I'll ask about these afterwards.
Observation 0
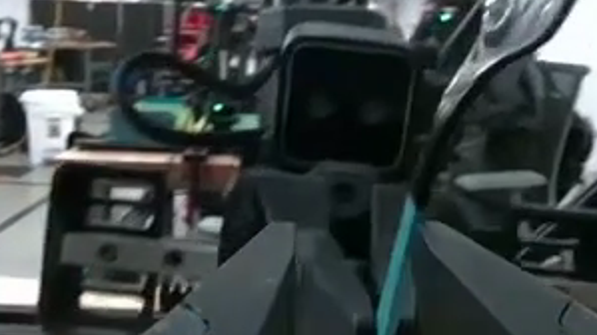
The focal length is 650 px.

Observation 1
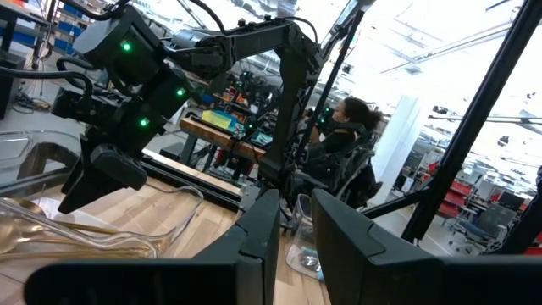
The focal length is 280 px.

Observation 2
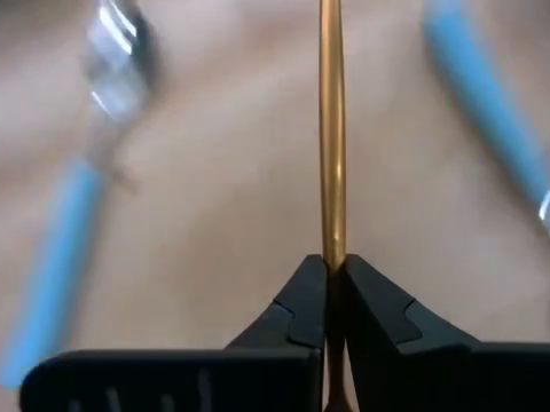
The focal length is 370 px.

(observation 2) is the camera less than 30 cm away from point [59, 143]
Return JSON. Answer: {"value": true}
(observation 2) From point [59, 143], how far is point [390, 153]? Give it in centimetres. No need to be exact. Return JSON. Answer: {"value_cm": 13}
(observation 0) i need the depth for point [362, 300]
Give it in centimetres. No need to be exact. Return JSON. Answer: {"value_cm": 15}
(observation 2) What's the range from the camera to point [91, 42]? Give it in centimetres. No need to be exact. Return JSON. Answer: {"value_cm": 16}
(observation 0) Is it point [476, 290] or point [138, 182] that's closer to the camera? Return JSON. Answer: {"value": "point [476, 290]"}
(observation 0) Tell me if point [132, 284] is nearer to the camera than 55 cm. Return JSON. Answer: {"value": true}
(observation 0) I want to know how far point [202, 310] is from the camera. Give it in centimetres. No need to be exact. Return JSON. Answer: {"value_cm": 7}
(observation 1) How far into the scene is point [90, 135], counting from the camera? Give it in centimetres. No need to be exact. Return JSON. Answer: {"value_cm": 31}
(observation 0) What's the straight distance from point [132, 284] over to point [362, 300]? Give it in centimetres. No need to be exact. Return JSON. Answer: {"value_cm": 11}
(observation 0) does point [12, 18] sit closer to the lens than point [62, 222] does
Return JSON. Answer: {"value": false}
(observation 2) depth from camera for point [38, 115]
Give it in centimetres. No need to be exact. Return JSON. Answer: {"value_cm": 15}
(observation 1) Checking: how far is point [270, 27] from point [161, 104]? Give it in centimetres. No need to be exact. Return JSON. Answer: {"value_cm": 24}
